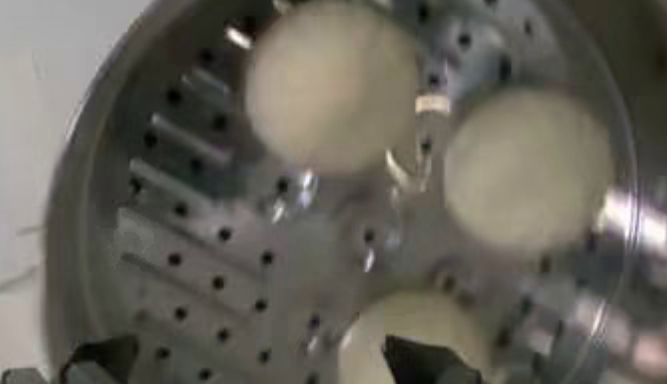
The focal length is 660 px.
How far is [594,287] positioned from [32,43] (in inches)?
14.43

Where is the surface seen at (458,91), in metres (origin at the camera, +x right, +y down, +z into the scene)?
(0.059, -0.049, 0.332)

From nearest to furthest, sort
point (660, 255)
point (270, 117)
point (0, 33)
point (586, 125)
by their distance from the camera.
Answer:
point (270, 117), point (586, 125), point (660, 255), point (0, 33)

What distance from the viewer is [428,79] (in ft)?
1.073

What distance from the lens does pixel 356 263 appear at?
339 mm

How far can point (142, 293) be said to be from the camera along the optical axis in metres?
0.316

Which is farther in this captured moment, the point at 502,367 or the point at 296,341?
the point at 502,367

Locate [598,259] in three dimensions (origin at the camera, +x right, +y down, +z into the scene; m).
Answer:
(0.136, 0.035, 0.368)

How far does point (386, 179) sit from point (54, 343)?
174 mm

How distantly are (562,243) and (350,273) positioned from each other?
101 millimetres

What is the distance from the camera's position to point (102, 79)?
222 millimetres

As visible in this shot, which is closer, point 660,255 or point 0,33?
point 660,255

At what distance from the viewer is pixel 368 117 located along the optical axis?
11.17 inches

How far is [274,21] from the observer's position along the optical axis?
0.299 meters

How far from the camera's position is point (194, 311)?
1.067 feet

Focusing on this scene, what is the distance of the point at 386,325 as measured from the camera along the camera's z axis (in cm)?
32.7

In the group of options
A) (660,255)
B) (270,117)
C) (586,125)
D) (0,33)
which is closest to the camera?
(270,117)

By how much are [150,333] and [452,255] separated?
0.523ft

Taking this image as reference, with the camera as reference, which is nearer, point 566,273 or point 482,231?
point 482,231

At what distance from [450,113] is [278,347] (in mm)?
146

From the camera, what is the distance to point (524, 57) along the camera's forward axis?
1.101 ft

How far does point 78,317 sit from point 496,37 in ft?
0.775

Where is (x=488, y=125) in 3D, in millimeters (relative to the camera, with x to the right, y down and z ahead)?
(71, -31, 322)
